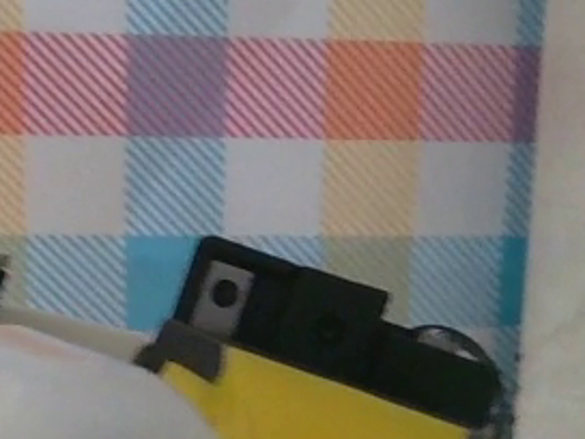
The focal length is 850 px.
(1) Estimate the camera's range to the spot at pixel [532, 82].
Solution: 78.8 centimetres
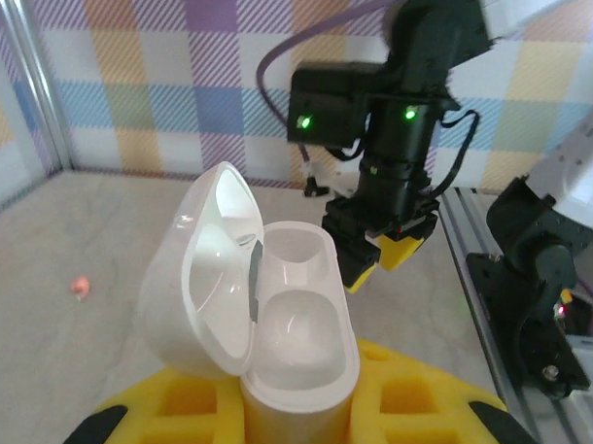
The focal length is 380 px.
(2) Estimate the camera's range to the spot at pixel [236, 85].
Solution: 66.6 centimetres
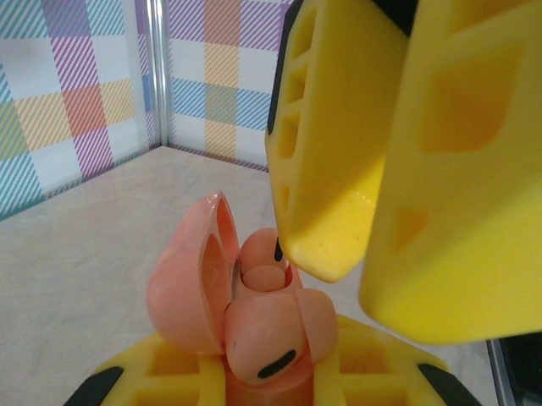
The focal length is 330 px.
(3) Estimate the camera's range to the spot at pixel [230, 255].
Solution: 9.1 centimetres
